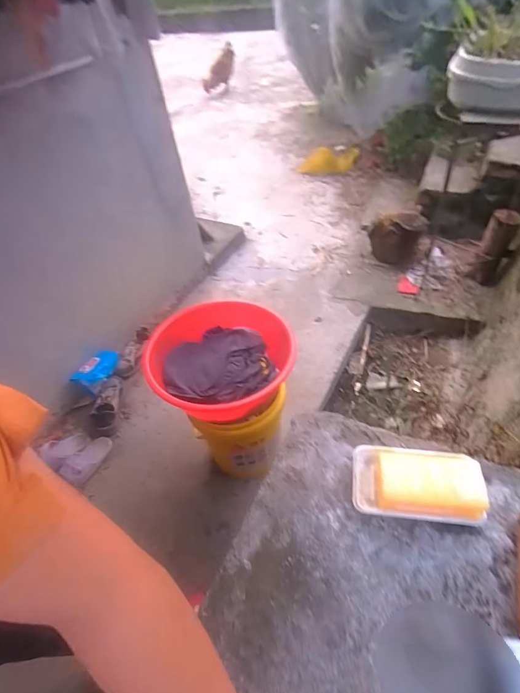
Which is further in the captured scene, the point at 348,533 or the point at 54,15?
the point at 54,15

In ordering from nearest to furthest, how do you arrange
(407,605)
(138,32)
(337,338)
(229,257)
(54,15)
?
(407,605)
(54,15)
(138,32)
(337,338)
(229,257)

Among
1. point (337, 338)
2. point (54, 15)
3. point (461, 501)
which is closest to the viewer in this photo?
point (461, 501)

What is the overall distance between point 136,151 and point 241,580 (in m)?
1.617

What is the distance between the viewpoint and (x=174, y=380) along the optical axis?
1012 mm

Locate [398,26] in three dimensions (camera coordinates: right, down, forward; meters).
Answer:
(0.769, -1.703, 2.246)

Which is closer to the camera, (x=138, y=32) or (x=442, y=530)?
(x=442, y=530)

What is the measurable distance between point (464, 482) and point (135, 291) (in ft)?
5.206

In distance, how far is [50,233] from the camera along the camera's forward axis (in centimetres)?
134.6

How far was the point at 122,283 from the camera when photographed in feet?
5.400

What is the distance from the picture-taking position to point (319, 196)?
2.706m

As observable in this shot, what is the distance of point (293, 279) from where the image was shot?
2.049 m

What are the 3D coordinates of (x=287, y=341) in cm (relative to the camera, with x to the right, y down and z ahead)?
(8.4, -0.2, 109.3)

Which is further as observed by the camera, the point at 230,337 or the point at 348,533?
the point at 230,337

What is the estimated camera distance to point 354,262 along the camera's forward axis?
2070 mm

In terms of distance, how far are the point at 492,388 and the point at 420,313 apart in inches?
24.80

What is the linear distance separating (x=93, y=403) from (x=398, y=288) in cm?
153.6

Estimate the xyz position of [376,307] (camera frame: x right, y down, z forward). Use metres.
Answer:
(0.595, -0.172, 1.835)

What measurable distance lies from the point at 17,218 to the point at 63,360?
1.604 feet

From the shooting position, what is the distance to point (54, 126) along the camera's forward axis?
50.57 inches

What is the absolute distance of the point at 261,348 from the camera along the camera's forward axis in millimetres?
1059

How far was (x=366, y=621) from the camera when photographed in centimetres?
31.7

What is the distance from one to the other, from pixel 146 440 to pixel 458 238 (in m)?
1.955
